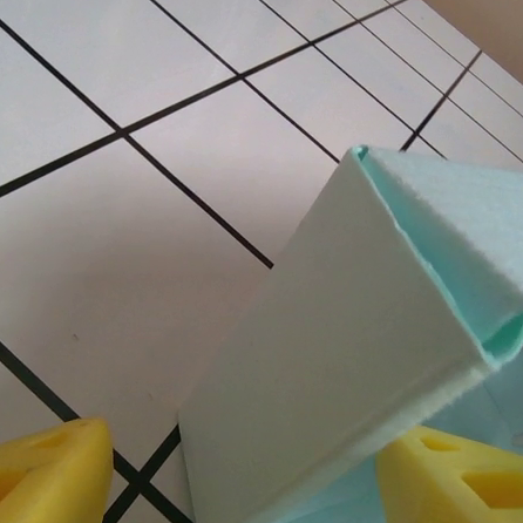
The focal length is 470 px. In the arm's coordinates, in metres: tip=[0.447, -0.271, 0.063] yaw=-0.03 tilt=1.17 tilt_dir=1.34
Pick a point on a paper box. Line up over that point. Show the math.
Paper box: at (368, 330)
Spot straight below the gripper: (166, 496)
Offset right in the picture ≈ 0.004 m
Offset up in the picture ≈ 0.006 m
Picture right, in the arm's axes = (cos(yaw), sin(yaw)) = (cos(-0.03), sin(-0.03)) = (1.000, -0.030)
Picture up, in the arm's axes = (-sin(yaw), cos(yaw)) = (0.030, 1.000)
Move = offset right · picture right + offset up · picture up = 0.004 · (1.000, -0.030) + 0.006 · (0.030, 1.000) = (0.004, 0.006) m
New position = tip + move = (0.447, -0.271) + (0.004, 0.006) = (0.451, -0.265) m
Distance to move = √(0.004² + 0.006²) = 0.007 m
Already lined up (within 0.02 m)? 0.007 < 0.02, so yes
